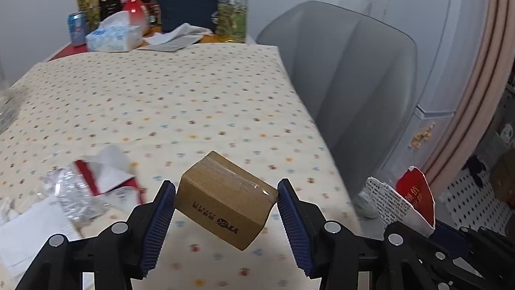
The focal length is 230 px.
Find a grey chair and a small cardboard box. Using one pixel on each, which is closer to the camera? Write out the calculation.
Grey chair: at (346, 83), depth ≈ 51.3 cm
Small cardboard box: at (226, 200), depth ≈ 10.0 cm
Compare the depths: 10.0 < 51.3
Closer: small cardboard box
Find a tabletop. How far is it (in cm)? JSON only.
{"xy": [159, 98], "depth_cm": 35.3}
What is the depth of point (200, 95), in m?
0.367
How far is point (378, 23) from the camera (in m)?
0.445
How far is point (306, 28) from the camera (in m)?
0.577
